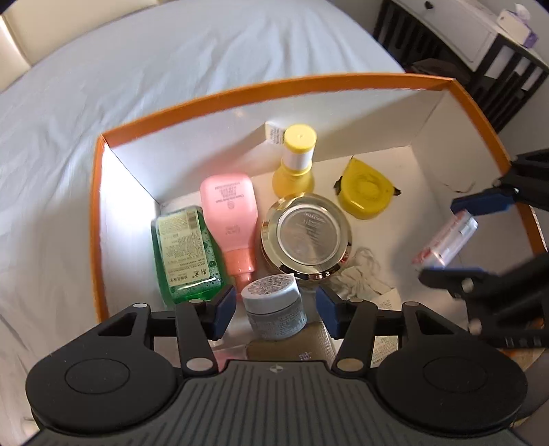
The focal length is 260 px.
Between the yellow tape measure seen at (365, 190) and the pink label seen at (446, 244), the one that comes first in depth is the pink label.
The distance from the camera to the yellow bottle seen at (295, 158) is 18.3 cm.
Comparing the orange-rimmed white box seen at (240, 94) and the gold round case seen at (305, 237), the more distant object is the gold round case.
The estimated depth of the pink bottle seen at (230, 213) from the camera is 19.1 cm.
